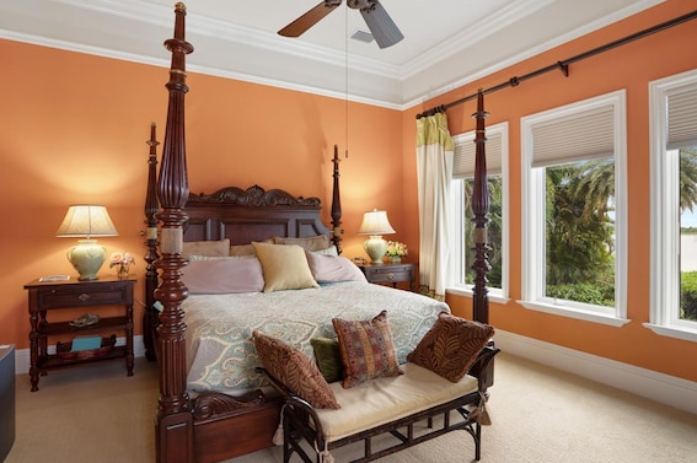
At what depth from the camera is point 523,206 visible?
12.9 ft

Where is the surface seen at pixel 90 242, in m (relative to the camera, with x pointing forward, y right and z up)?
(3.65, -2.42, -0.10)

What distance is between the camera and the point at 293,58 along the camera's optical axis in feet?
15.3

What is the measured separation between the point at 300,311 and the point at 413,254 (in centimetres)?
311

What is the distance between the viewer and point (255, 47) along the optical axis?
442 centimetres

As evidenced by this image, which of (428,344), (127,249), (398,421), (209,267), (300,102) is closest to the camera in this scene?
(398,421)

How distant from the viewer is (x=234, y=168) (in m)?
4.37

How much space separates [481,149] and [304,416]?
88.5 inches

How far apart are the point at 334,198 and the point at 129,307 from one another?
244 centimetres

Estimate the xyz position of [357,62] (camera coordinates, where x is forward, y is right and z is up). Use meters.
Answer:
(4.99, 0.11, 2.13)

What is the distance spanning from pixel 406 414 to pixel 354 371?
34 centimetres

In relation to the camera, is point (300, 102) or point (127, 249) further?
point (300, 102)

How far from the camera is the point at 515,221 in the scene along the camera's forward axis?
13.2ft

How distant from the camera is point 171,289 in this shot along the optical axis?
179 centimetres

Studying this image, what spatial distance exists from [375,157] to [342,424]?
160 inches

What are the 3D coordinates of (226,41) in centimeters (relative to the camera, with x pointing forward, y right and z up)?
(426, -132, 205)

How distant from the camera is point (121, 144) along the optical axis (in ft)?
12.6

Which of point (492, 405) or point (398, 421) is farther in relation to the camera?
point (492, 405)

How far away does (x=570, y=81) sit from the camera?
138 inches

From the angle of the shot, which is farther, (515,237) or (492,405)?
(515,237)

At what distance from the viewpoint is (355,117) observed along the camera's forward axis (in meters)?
5.17

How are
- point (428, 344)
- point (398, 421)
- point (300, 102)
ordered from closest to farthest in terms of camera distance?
point (398, 421) < point (428, 344) < point (300, 102)

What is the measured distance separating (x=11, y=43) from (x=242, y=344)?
3536 mm
